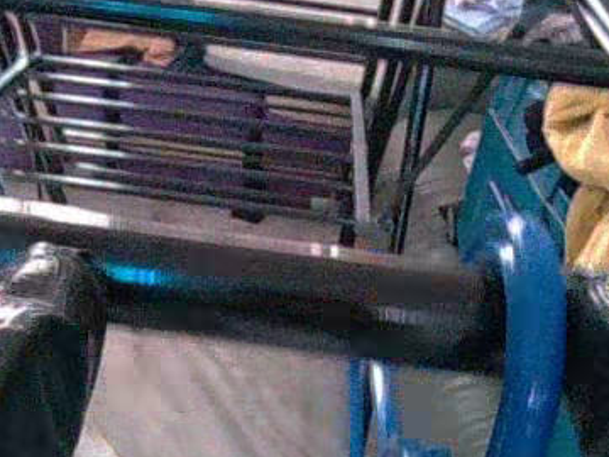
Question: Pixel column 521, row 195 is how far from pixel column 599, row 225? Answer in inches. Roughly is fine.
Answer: It's about 7 inches.

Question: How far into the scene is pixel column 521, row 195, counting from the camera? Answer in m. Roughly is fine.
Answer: The depth is 0.67 meters.

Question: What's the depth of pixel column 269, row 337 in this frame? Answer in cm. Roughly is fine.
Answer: The camera is 10 centimeters from pixel column 269, row 337.

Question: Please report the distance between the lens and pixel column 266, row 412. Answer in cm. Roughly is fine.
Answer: 109 centimeters from the camera.

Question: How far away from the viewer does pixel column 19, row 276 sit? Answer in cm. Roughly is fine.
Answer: Pixel column 19, row 276 sits about 8 centimeters away.

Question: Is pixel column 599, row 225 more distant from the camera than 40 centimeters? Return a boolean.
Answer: true

